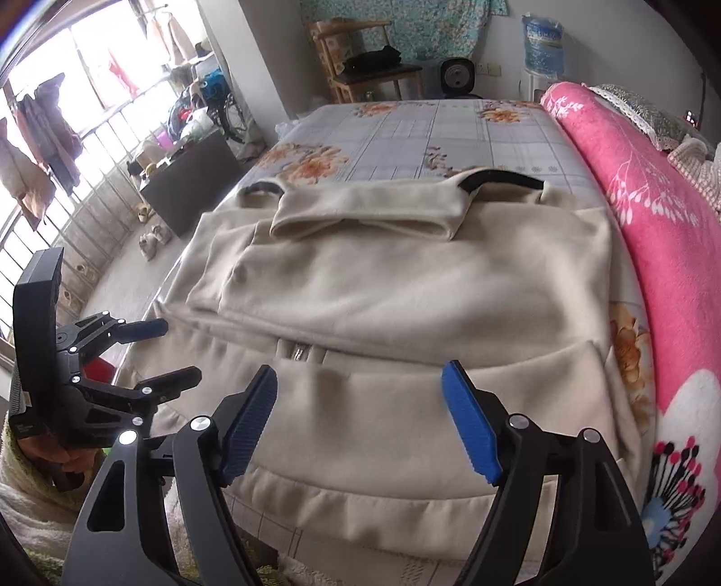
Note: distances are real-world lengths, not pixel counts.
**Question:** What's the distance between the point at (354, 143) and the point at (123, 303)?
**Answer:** 1653 mm.

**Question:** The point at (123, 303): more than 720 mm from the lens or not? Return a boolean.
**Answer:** True

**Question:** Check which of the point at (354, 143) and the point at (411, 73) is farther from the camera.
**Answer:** The point at (411, 73).

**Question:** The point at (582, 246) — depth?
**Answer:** 183 mm.

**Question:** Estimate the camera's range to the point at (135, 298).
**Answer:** 1211 mm.

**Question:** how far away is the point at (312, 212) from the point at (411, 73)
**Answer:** 1287 mm.

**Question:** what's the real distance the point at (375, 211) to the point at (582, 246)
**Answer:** 199 mm.

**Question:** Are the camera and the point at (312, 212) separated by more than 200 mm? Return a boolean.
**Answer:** True

